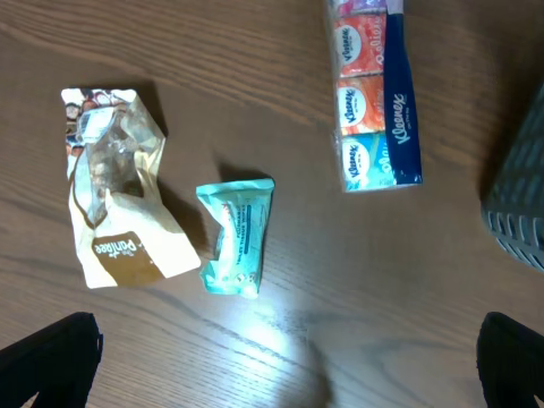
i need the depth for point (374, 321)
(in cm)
40.5 centimetres.
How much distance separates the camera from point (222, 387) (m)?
0.426 metres.
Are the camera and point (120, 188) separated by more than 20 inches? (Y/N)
N.
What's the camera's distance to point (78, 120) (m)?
0.417 metres.
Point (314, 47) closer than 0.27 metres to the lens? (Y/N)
N.
